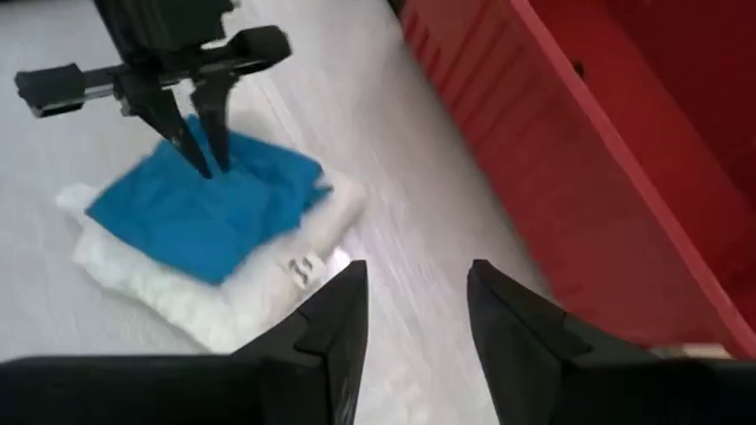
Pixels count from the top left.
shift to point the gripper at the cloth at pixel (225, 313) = left by 177 millimeters, then down by 189 millimeters
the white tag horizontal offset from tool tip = left by 100 millimeters
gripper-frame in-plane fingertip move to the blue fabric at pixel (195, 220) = left by 200 millimeters, then down by 88 millimeters
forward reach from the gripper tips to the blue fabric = 269 millimeters
